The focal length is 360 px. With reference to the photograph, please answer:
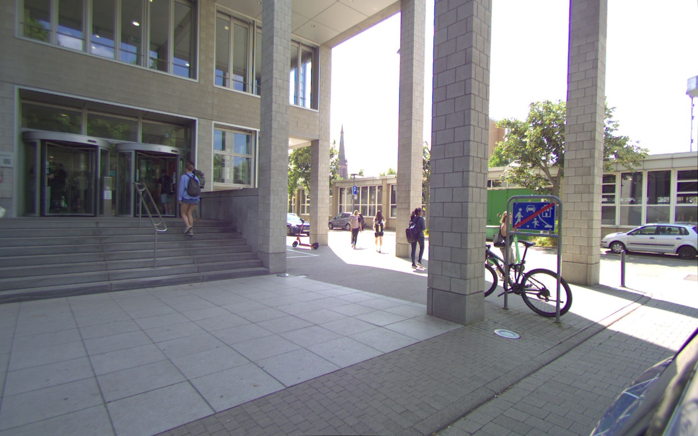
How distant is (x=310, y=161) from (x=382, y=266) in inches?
335

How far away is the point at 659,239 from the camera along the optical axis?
1613 cm

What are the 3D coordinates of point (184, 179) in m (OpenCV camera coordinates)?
(-4.02, -0.84, 9.08)

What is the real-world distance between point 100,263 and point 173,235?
1930mm

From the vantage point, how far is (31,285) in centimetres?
626

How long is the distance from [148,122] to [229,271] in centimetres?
792

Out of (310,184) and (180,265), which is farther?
(310,184)

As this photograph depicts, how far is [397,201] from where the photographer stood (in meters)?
12.8

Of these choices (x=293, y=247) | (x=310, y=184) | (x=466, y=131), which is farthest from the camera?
(x=310, y=184)

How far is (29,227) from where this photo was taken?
304 inches

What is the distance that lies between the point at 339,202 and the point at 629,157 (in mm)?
26236

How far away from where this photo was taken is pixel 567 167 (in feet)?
28.6

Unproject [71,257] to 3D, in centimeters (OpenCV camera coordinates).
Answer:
(-541, 83, 715)

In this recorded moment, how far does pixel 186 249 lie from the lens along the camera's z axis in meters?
8.59

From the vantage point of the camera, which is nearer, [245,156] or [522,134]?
[245,156]

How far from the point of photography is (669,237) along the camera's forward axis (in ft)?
52.0

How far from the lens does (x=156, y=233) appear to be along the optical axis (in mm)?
8892

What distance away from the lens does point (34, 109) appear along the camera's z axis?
43.4 feet

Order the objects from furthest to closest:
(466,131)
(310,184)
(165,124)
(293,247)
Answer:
(310,184) > (293,247) > (165,124) > (466,131)

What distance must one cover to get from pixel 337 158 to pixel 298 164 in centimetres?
432

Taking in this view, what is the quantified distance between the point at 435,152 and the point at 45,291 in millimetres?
6821

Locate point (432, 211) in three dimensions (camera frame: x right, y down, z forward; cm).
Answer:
(128, -3, 525)

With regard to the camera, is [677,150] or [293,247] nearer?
[293,247]
